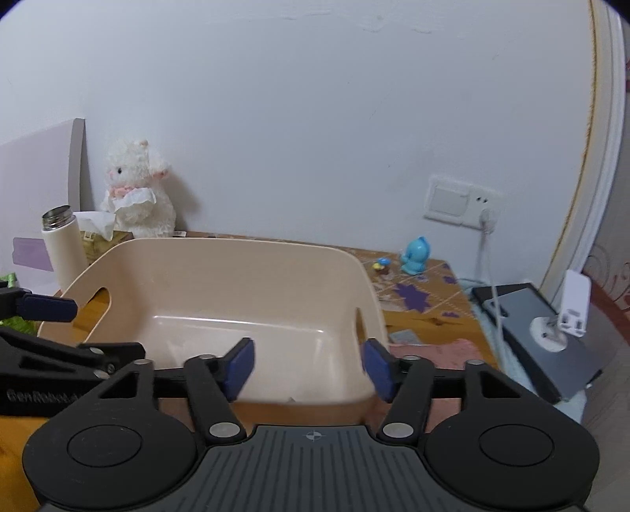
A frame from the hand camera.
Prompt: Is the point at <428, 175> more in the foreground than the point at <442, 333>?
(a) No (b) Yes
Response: (a) No

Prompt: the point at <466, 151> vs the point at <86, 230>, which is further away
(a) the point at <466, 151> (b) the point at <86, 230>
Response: (a) the point at <466, 151>

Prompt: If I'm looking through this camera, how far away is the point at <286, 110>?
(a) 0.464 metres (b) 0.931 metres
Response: (a) 0.464 metres

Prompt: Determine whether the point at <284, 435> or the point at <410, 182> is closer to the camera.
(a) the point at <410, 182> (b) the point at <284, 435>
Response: (b) the point at <284, 435>

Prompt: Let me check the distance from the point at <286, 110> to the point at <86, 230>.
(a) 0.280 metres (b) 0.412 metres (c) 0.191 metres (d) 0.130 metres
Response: (b) 0.412 metres

